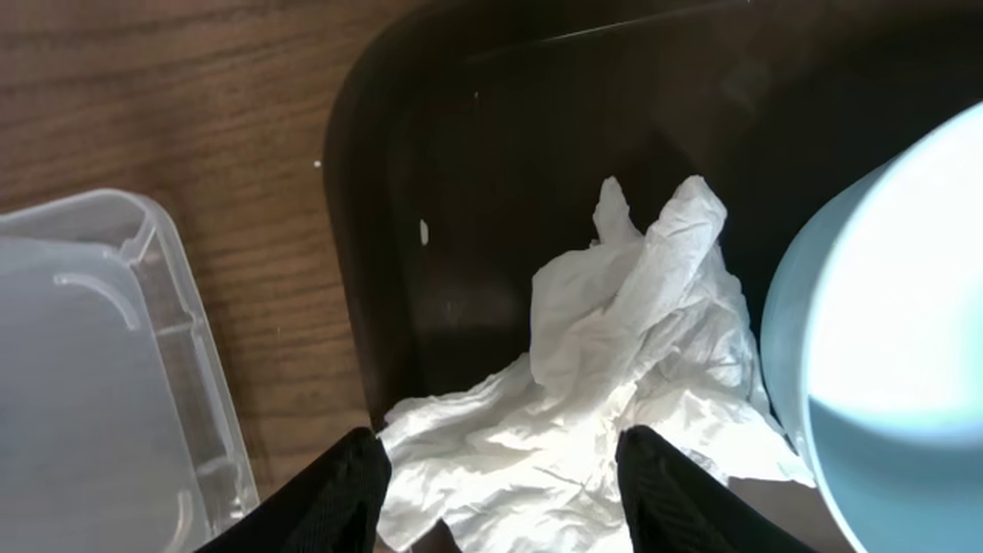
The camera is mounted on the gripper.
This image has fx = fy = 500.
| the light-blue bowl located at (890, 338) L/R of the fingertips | Right |
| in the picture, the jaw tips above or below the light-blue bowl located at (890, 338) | Below |
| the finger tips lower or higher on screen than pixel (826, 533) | Higher |
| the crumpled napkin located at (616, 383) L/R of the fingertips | Right |
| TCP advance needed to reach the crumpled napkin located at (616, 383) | 2.9 centimeters |
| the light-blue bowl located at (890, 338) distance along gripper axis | 4.9 centimeters |
